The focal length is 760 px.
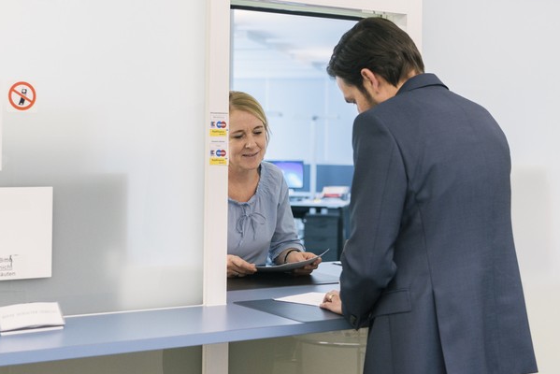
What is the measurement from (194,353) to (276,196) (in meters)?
1.22

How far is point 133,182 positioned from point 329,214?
653 cm

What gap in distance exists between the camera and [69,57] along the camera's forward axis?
1.98 metres

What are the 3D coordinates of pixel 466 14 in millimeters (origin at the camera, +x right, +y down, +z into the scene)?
(644, -598, 2641)

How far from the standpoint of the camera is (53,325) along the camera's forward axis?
1.83 meters

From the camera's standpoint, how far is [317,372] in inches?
94.1

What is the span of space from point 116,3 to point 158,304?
846mm

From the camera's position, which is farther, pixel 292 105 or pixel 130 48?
pixel 292 105

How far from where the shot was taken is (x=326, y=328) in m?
1.99

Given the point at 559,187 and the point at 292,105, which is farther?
the point at 292,105

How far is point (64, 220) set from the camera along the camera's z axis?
199cm

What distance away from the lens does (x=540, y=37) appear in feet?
9.23

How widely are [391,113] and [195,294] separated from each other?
81 cm

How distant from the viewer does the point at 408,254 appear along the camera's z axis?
177 centimetres

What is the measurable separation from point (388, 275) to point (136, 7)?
1001 millimetres

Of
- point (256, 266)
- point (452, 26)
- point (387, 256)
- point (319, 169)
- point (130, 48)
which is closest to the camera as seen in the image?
point (387, 256)

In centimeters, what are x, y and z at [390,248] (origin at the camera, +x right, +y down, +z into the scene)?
(25, 14, 173)

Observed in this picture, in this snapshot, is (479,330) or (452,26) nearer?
(479,330)

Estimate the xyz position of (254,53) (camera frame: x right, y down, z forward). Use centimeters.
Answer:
(-34, -180, 1015)

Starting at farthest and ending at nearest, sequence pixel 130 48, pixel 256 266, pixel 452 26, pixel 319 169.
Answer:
pixel 319 169 → pixel 256 266 → pixel 452 26 → pixel 130 48

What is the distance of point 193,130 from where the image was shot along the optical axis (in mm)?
2160

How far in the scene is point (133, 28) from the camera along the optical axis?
2062 mm

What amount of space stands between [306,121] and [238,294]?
9.21 metres
